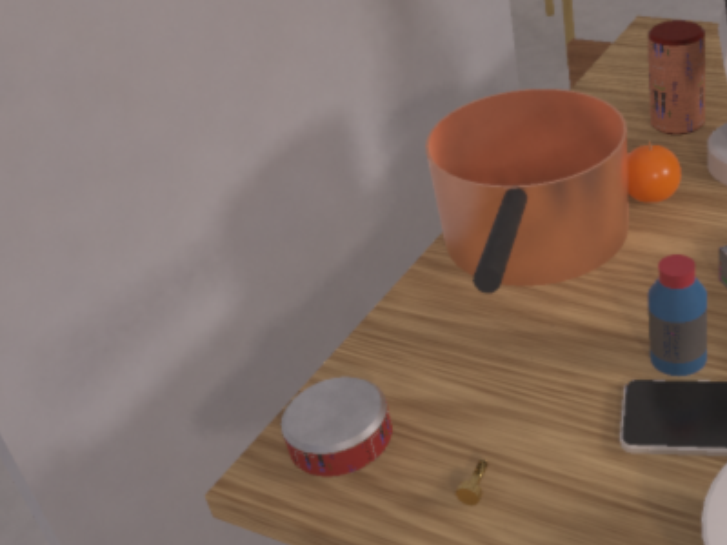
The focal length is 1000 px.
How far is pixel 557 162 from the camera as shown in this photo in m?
1.09

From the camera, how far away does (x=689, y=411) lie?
2.552 feet

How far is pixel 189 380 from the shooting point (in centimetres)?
113.3

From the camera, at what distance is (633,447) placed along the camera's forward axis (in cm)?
76.3

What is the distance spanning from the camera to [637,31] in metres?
1.40

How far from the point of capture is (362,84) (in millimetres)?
1285
